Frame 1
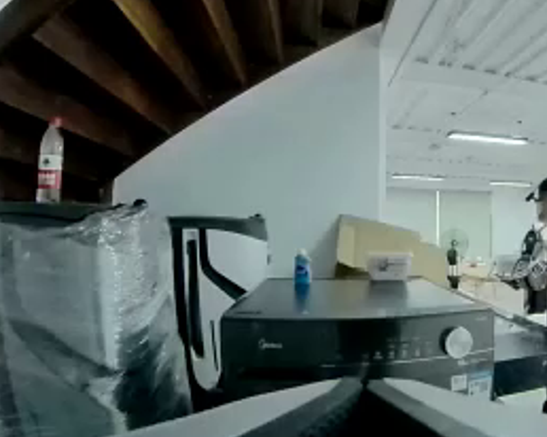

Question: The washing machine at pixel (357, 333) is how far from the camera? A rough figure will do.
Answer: 0.6 meters

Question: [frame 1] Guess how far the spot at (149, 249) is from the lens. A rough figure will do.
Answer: 0.9 meters

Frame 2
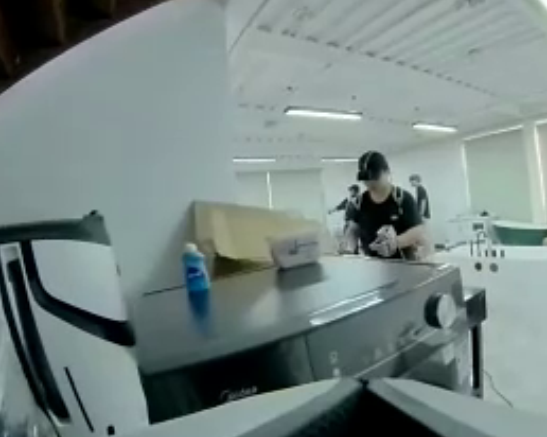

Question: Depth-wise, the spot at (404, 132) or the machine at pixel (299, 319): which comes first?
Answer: the machine at pixel (299, 319)

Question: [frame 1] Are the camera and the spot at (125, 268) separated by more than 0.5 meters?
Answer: yes

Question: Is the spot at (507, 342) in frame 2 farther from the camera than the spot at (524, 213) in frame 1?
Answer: no

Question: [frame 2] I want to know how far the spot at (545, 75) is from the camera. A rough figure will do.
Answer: 3.1 meters

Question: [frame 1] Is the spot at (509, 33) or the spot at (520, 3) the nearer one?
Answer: the spot at (520, 3)

